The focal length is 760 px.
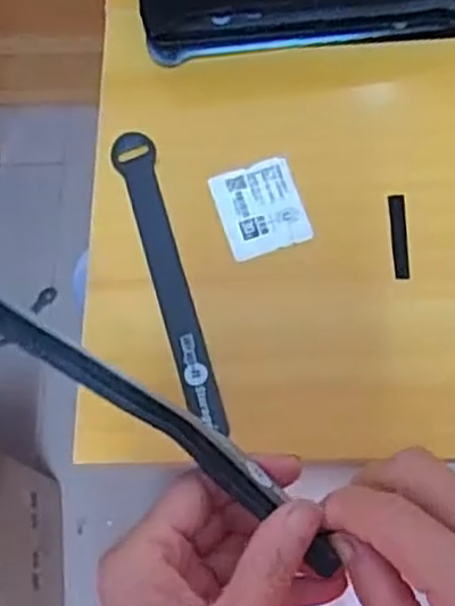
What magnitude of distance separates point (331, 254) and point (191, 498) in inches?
8.70

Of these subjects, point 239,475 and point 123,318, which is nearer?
point 239,475

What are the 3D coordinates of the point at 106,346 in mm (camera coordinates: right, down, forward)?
(-69, 25, 444)

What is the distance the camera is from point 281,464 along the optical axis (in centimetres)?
28.6

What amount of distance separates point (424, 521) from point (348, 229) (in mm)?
250

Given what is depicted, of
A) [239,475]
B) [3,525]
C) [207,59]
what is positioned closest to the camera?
[239,475]

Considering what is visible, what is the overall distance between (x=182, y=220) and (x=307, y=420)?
0.469ft

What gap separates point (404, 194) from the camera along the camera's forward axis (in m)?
0.460

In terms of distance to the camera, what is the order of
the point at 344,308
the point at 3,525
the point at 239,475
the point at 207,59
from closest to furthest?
the point at 239,475, the point at 344,308, the point at 207,59, the point at 3,525

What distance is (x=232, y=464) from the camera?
26.5 cm

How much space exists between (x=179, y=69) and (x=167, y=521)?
34.9cm

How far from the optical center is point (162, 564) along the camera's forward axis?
0.812 ft

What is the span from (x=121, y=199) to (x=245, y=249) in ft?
0.270

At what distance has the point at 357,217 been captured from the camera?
45.9 centimetres

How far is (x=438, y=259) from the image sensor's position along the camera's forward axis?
43.9 cm

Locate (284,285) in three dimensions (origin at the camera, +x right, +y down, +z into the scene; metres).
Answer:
(0.034, -0.010, 0.447)

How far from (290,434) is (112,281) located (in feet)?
0.460

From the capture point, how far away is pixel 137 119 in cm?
50.0

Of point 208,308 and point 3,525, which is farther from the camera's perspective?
point 3,525

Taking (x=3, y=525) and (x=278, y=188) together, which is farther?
(x=3, y=525)

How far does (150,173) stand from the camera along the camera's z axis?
0.484m

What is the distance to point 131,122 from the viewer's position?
0.500 metres

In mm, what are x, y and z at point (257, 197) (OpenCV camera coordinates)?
(19, -63, 469)
